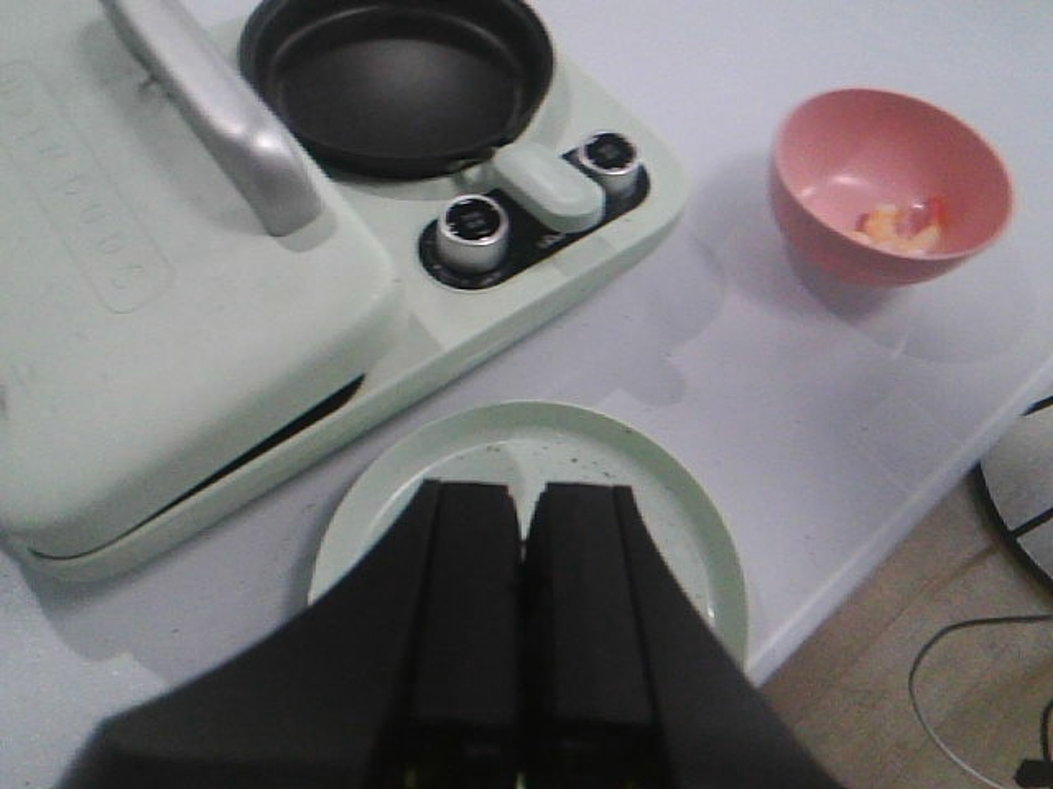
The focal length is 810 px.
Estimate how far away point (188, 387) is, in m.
0.28
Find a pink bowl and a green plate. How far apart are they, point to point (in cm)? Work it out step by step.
Pink bowl: at (858, 148), depth ~ 50.3 cm
Green plate: at (517, 444), depth ~ 39.8 cm
Difference across the image ~ 27.0 cm
Depth difference = 50.3 - 39.8 = 10.5 cm
Total distance = sqrt(difference across the image**2 + depth difference**2) = sqrt(27.0**2 + 10.5**2) = 29.0 cm
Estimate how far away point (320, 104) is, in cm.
44.0
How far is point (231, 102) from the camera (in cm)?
29.0
